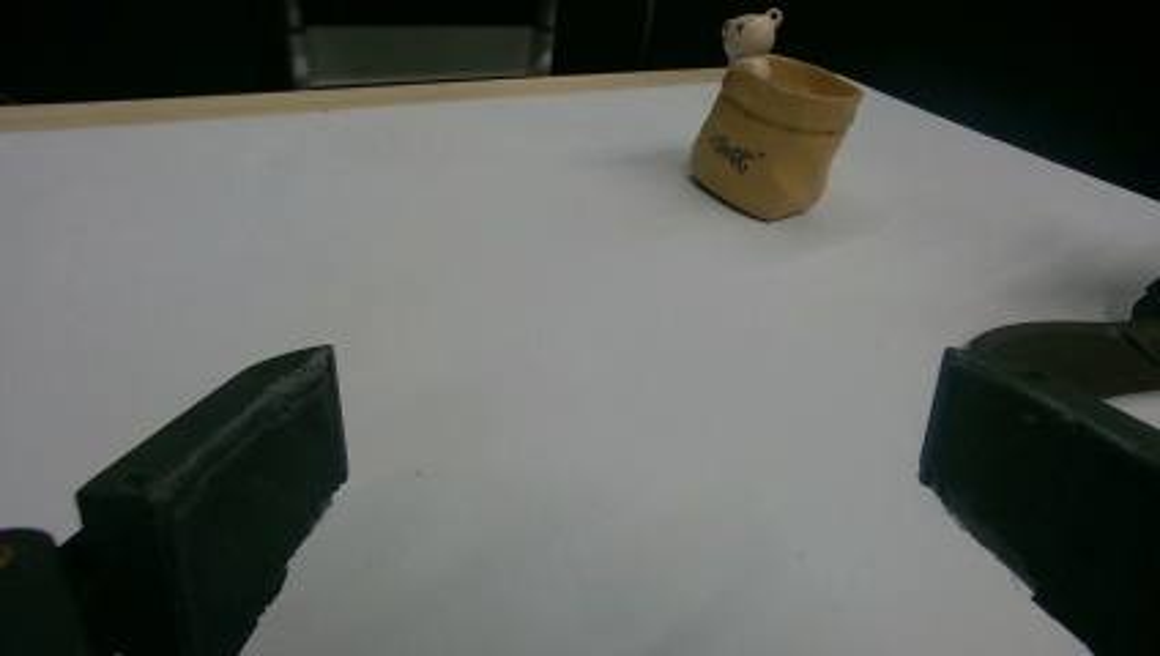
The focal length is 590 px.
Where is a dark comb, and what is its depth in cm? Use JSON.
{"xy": [1068, 351], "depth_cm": 29.1}
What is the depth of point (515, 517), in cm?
17.9
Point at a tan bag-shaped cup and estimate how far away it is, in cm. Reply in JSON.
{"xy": [775, 135], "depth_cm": 32.9}
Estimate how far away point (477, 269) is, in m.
0.277
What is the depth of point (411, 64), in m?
1.664
